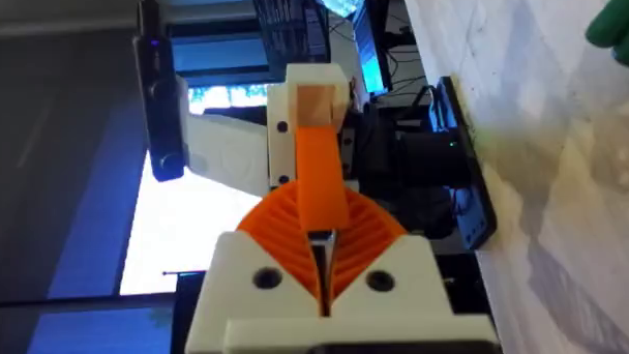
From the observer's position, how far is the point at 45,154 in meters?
2.84

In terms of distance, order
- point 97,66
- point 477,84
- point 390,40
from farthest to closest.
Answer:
point 97,66, point 390,40, point 477,84

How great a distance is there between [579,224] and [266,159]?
216 mm

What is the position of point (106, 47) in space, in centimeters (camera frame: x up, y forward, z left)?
(111.9, 322.8, 179.3)

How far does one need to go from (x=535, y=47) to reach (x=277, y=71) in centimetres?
190.1

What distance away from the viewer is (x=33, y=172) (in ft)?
9.11

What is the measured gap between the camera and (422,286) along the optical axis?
0.12 m

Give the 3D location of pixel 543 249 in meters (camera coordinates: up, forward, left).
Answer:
(-0.055, 0.283, -0.171)

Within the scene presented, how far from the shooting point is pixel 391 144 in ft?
1.33

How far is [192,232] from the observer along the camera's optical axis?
2.64 m

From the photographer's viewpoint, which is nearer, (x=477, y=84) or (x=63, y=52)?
(x=477, y=84)

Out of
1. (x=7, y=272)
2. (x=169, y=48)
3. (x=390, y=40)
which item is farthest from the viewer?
(x=7, y=272)

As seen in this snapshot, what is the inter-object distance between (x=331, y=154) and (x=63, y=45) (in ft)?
12.94

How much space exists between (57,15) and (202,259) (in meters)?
2.41

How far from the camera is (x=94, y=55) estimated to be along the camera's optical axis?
10.483 ft

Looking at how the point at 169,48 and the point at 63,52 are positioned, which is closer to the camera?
the point at 169,48

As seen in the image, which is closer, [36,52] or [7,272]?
[7,272]

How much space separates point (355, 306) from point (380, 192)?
1.009ft

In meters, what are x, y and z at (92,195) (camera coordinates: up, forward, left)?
(-0.130, 2.702, 1.591)

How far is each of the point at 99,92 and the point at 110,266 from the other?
144.9 centimetres

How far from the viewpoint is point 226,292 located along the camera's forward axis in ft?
0.37

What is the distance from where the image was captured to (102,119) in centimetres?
295.9

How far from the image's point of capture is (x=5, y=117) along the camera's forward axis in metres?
2.97
